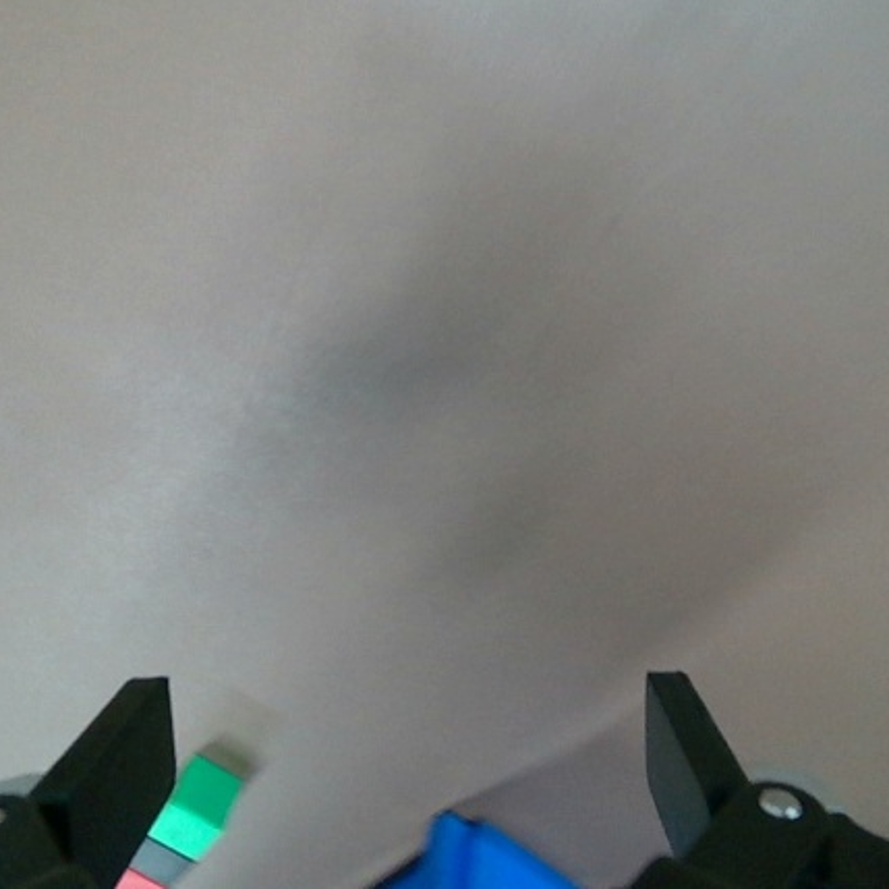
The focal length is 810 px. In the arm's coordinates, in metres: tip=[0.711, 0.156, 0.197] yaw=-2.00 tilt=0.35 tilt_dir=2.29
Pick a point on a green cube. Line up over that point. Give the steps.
Green cube: at (204, 803)
Where the gripper would land: (501, 335)
Error right in the picture ≈ -0.171 m
Error up in the picture ≈ -0.289 m
Picture right, in the arm's axes = (cos(yaw), sin(yaw)) = (cos(-2.00), sin(-2.00)) = (-0.416, -0.909)
Picture up, in the arm's axes = (-sin(yaw), cos(yaw)) = (0.909, -0.416)
Move = error right · picture right + error up · picture up = -0.171 · (-0.416, -0.909) + (-0.289) · (0.909, -0.416) = (-0.192, 0.276) m
Target = tip + move = (0.711, 0.156) + (-0.192, 0.276) = (0.519, 0.432) m
Distance to move = √((-0.192)² + 0.276²) = 0.336 m
Lined up to begin with (within 0.02 m)? 0.336 ≥ 0.02, so no
